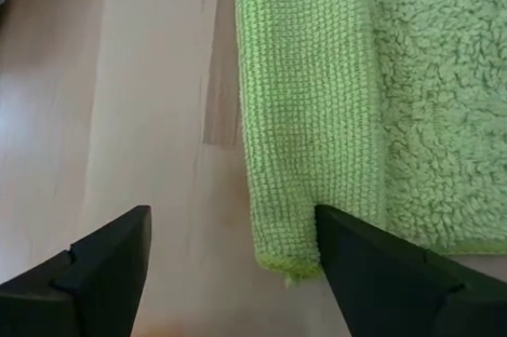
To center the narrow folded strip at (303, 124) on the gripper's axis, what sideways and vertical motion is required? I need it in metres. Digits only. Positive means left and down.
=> (-0.020, -0.030)
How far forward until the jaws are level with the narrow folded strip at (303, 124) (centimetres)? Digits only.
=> 0.5
